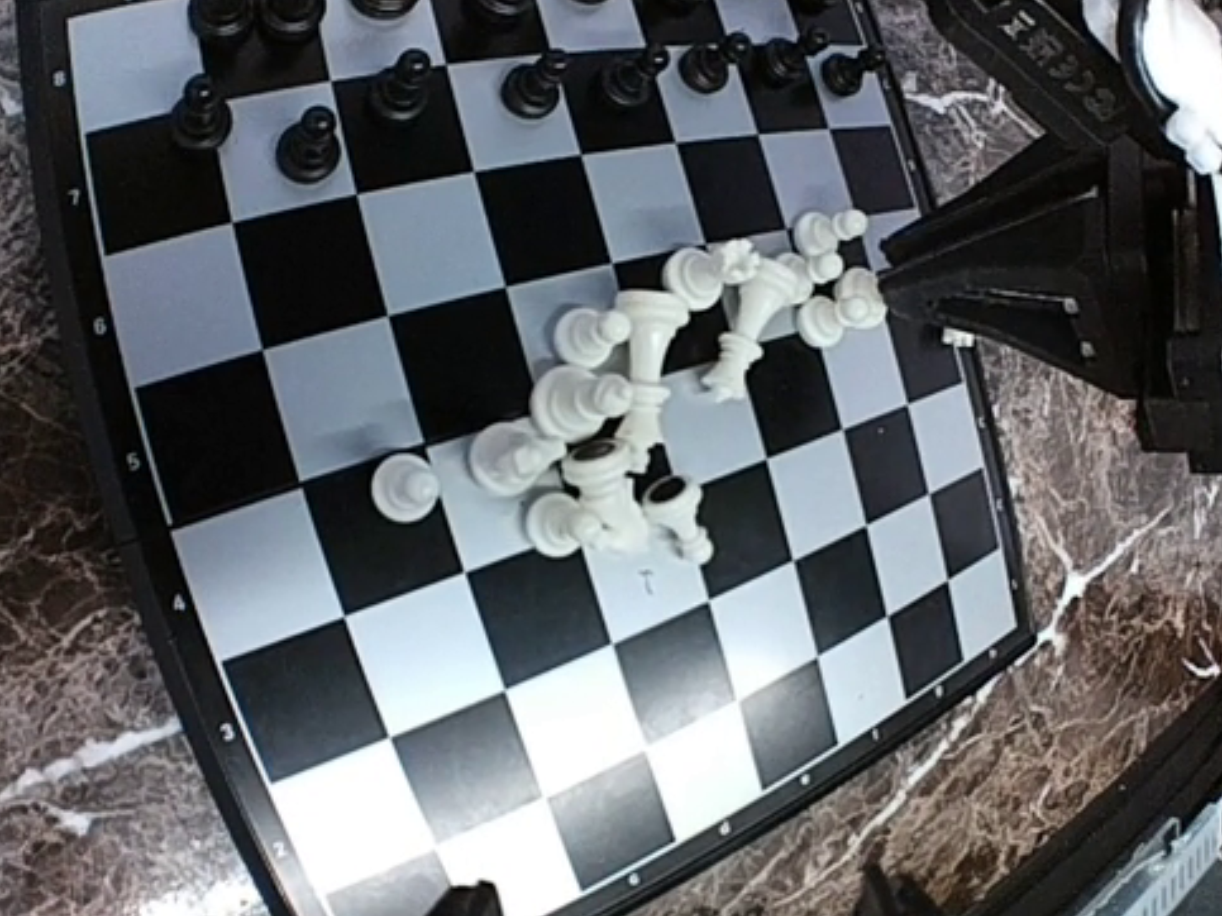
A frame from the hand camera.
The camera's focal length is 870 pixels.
Input: Tell me how wide the white chessmen at (406, 489) is. (Unit: centimeters) Format: JSON
Output: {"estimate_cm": 1.6}
Input: Please tell me the depth of the board as seen from the camera. (Unit: centimeters) Format: JSON
Output: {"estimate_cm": 20.0}
